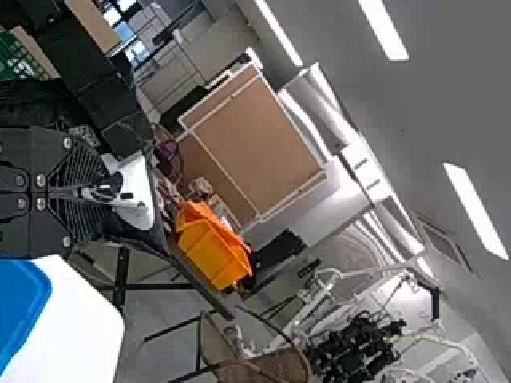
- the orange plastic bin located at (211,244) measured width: 0.2 m
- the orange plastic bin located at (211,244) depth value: 1.4 m
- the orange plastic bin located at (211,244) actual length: 0.4 m
